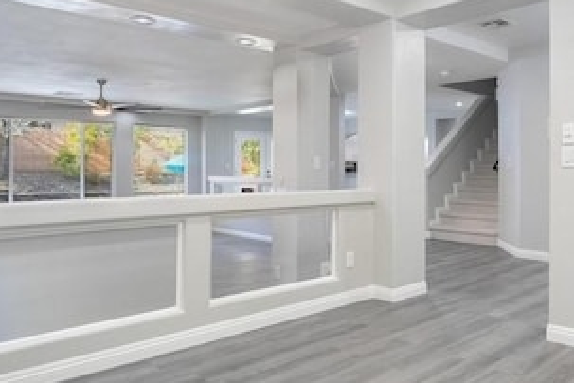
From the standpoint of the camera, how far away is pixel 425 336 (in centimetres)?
348

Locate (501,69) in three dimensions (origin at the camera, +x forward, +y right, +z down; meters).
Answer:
(6.48, 2.93, -1.67)

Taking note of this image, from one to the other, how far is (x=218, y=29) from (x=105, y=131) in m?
8.15

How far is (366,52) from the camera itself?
4555 millimetres

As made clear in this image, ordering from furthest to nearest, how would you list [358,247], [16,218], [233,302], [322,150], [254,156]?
[254,156], [322,150], [358,247], [233,302], [16,218]

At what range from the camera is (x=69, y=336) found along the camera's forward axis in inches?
127

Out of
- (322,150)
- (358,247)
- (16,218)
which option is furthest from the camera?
(322,150)

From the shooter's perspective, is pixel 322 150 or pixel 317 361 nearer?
pixel 317 361

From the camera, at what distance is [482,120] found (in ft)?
29.7

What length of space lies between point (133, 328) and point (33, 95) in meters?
8.63

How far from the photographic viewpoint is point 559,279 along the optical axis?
317 centimetres

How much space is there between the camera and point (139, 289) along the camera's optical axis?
11.7ft

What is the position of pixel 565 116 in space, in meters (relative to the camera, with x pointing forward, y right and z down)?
(3.07, 1.84, -0.49)

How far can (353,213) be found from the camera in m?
4.50

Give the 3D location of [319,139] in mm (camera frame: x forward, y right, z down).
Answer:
(5910, 413, -610)

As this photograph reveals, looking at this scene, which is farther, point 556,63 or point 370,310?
point 370,310

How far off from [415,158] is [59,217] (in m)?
2.79

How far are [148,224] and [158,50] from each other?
12.2ft

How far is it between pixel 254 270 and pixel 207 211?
1511 millimetres

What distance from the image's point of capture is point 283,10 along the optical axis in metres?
4.48

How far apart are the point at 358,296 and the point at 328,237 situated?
0.57 meters

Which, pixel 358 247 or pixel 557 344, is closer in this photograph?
pixel 557 344

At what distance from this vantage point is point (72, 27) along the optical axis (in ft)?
18.8
